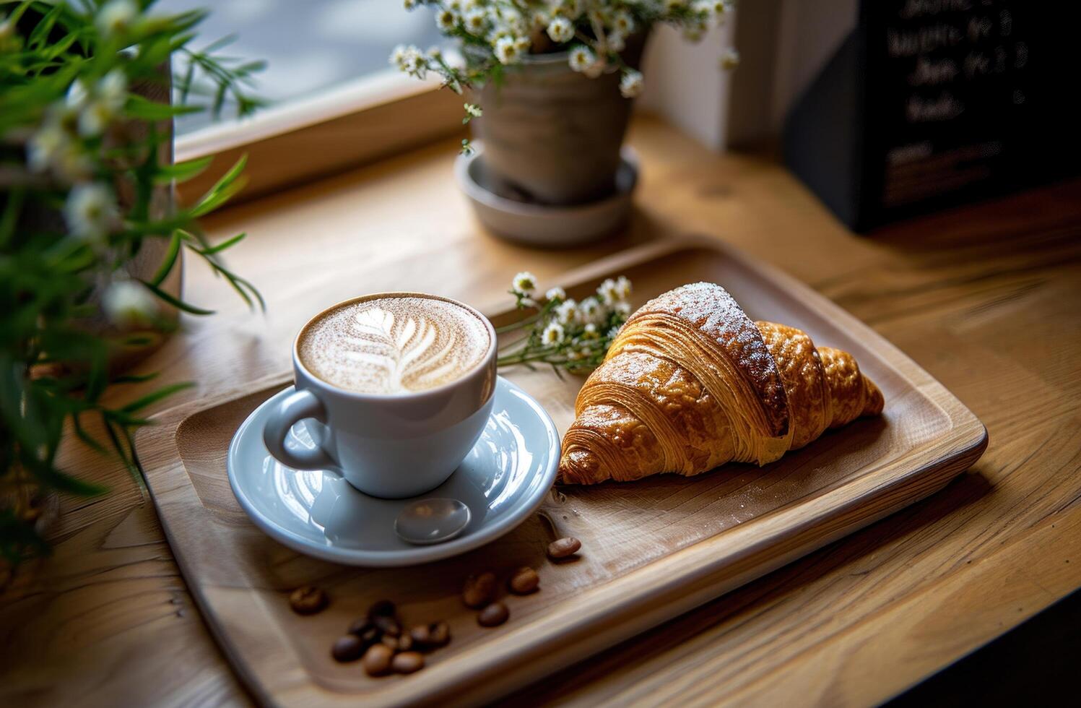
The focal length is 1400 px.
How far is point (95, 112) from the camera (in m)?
0.497
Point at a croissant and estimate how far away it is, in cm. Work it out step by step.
Pixel: (708, 390)
Edges: (575, 413), (857, 368)
Size in pixels = √((857 − 575)² + (413 − 368)²) = 286 px
Actual size ≈ 13.5 cm
Distance from the camera = focal length × actual size / size in pixels = 1400 × 13.5 / 286 = 66.1 cm
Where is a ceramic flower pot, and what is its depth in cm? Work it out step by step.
Pixel: (554, 128)
Edges: (492, 174), (643, 45)
Size in pixels = √((643 − 492)² + (174 − 45)²) = 199 px
Actual size ≈ 12.1 cm
Distance from the camera = focal length × actual size / size in pixels = 1400 × 12.1 / 199 = 85.1 cm
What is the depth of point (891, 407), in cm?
70.4
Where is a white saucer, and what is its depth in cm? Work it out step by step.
Pixel: (372, 520)
Edges: (242, 507), (554, 468)
Size in pixels = √((554 − 242)² + (507 − 468)²) = 314 px
Actual size ≈ 14.3 cm
Distance from the camera = focal length × actual size / size in pixels = 1400 × 14.3 / 314 = 63.8 cm
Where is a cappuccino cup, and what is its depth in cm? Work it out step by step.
Pixel: (388, 392)
Edges: (274, 455), (494, 332)
Size in pixels = √((494 − 274)² + (455 − 332)²) = 252 px
Actual size ≈ 11.1 cm
Distance from the camera = focal length × actual size / size in pixels = 1400 × 11.1 / 252 = 61.7 cm
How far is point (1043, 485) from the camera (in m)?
0.673
